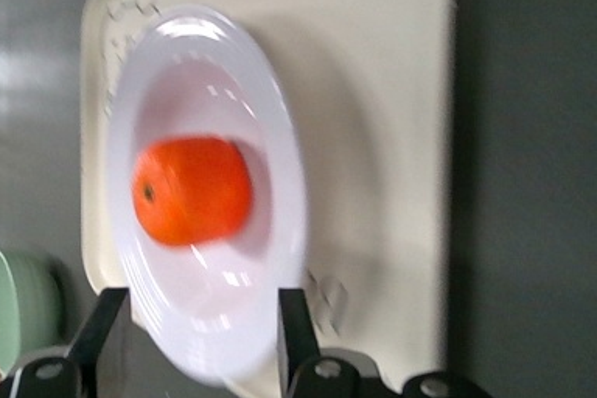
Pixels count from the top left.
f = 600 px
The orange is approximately 68mm in width.
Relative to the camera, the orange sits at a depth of 333mm.
